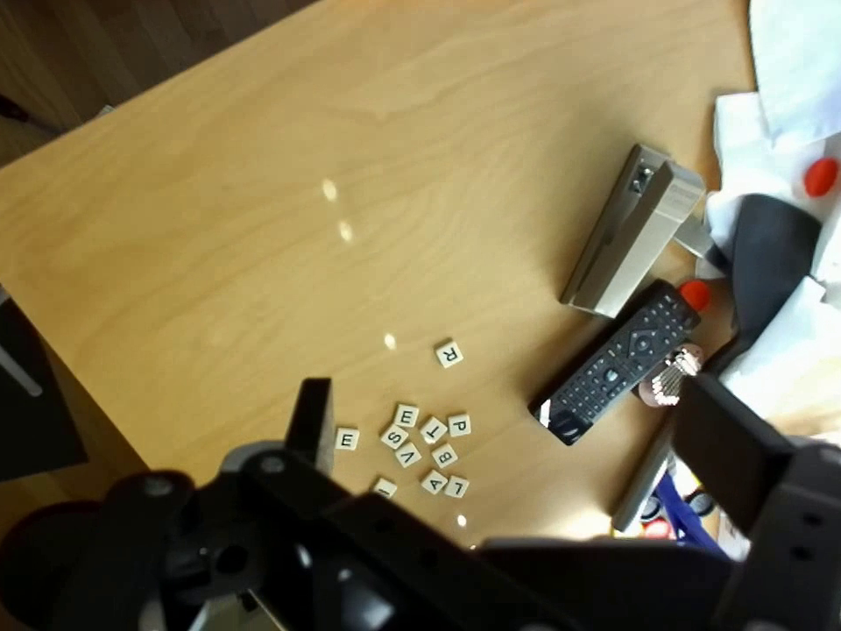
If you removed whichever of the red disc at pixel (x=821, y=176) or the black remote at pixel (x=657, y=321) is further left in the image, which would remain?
the red disc
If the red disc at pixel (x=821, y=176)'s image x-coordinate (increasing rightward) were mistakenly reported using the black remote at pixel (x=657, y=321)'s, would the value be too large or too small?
too small
